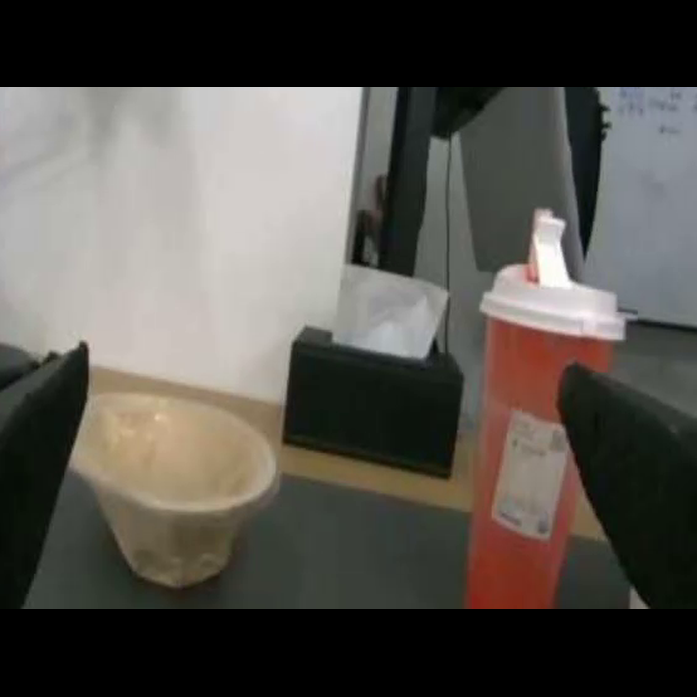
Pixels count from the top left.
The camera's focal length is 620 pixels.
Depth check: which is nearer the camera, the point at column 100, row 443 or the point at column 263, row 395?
It looks like the point at column 100, row 443 is nearer.
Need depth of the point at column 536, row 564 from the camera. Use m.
Roughly 0.410 meters from the viewpoint.
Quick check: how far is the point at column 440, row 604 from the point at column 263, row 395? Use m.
The distance is about 0.466 meters.
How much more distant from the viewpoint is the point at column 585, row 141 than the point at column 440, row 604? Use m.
My estimate is 1.422 meters.
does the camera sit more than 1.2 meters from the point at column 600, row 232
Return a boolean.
true
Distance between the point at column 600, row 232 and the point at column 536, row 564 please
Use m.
Just about 2.546 meters.
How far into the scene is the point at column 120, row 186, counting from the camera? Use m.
I'd say 0.855 meters.
